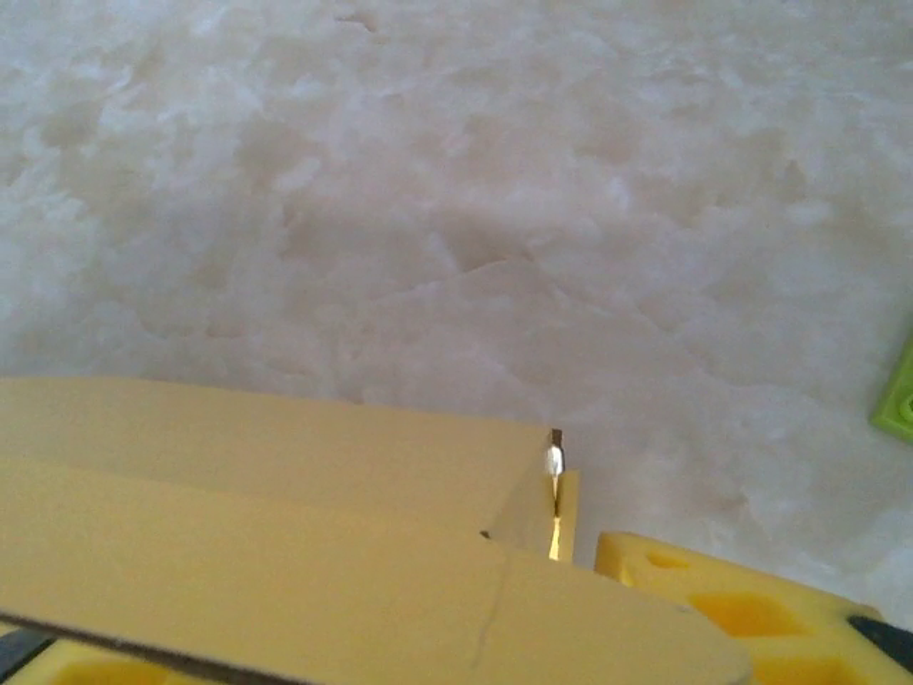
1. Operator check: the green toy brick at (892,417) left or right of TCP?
Right
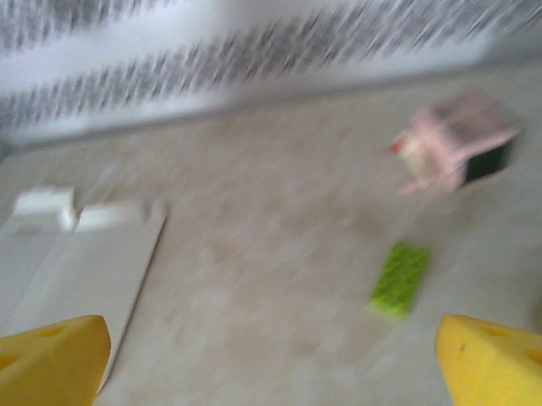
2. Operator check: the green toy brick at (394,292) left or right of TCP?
Right
